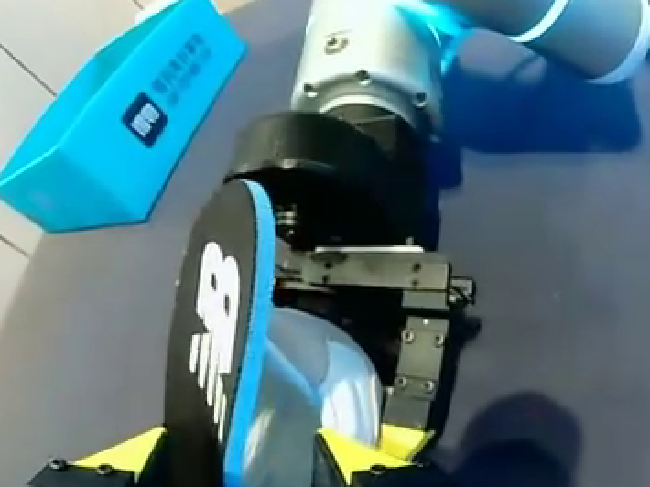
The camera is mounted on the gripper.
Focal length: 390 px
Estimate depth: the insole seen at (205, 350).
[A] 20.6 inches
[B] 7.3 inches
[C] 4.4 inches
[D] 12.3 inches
C
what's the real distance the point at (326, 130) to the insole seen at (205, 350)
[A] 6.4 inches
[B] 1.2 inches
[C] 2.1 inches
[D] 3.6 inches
D
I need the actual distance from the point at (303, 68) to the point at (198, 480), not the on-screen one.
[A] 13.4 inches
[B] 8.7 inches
B
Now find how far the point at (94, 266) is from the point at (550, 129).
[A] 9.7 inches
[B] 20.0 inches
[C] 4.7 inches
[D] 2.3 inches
B
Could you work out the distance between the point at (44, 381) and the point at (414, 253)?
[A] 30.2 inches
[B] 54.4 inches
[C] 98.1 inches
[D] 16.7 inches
D
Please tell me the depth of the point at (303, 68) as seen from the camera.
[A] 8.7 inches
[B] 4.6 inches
A
